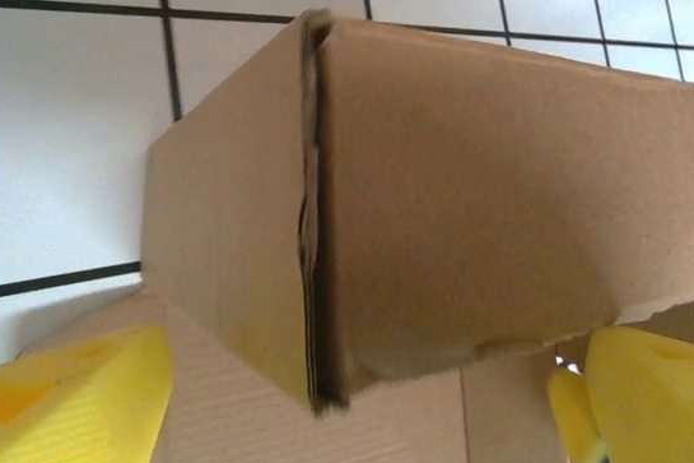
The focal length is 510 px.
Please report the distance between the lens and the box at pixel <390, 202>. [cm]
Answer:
Around 7.0 cm
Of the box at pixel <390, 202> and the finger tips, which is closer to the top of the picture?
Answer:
The box at pixel <390, 202>
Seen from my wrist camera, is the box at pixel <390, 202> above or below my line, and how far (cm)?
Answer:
Up by 3.6 cm
